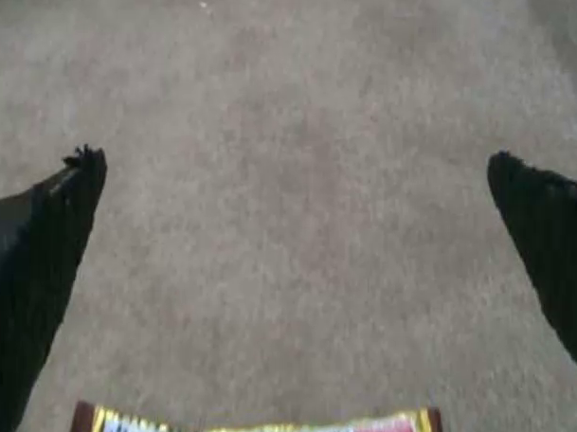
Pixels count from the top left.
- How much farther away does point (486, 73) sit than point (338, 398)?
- 194 mm
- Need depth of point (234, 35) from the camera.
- 586 mm
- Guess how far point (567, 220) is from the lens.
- 98 mm
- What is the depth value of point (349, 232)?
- 375 mm
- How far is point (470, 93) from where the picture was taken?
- 472 mm
